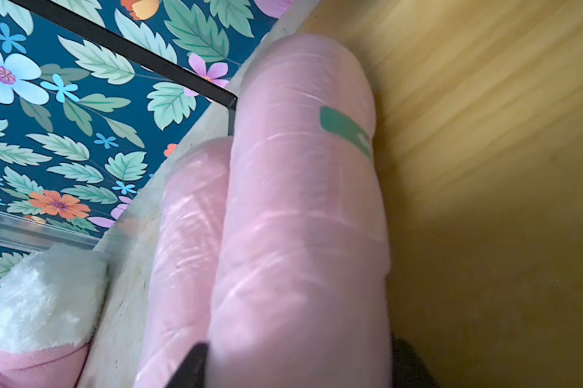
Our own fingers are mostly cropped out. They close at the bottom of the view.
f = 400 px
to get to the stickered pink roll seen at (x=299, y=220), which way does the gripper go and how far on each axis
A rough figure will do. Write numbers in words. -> right by zero inches, up by one inch and forward by one inch
